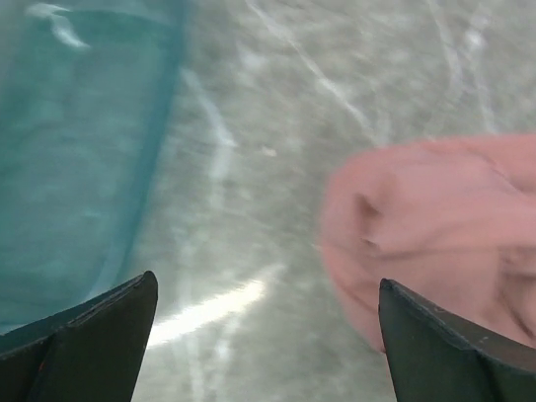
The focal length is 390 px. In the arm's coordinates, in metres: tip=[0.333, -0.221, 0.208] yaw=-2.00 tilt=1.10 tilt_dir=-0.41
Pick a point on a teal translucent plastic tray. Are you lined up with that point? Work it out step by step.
Teal translucent plastic tray: pixel (60, 165)
Where the gripper would land if it went straight down: (284, 307)
Error right in the image ≈ -0.221 m
Error up in the image ≈ 0.135 m
Image right, in the arm's axes = (cos(yaw), sin(yaw)) = (cos(-2.00), sin(-2.00)) = (-0.416, -0.909)
Image up, in the arm's axes = (-sin(yaw), cos(yaw)) = (0.909, -0.416)
Move = error right × image right + error up × image up = -0.221 × (-0.416, -0.909) + 0.135 × (0.909, -0.416) = (0.215, 0.145) m
Goal = tip + move = (0.333, -0.221) + (0.215, 0.145) = (0.548, -0.076) m
Distance to move = √(0.215² + 0.145²) = 0.259 m
Lined up (within 0.02 m)? 0.259 ≥ 0.02, so no
